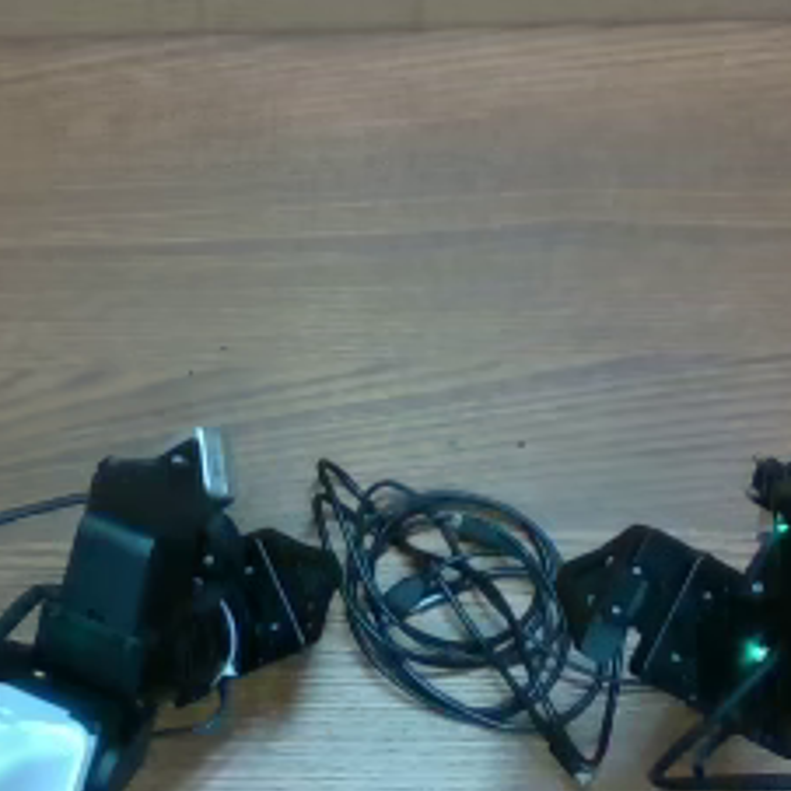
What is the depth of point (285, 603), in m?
0.800
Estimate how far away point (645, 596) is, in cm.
74.6
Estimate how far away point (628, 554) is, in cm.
74.2
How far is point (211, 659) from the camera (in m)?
0.790
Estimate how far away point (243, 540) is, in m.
0.806
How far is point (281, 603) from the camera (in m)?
0.802
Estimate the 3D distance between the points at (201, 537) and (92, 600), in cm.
5.7
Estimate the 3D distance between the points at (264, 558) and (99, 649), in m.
0.120
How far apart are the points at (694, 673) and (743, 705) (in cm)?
3.3
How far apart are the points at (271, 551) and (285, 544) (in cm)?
4.8
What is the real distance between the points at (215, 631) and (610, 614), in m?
0.192
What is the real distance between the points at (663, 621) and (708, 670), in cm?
3.1
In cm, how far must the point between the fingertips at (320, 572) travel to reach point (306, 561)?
3.6
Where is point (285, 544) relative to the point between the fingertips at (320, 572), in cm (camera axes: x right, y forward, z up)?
-2.0, -5.8, 1.5
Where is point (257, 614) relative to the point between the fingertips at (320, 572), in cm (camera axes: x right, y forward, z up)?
-3.5, -9.4, -2.2
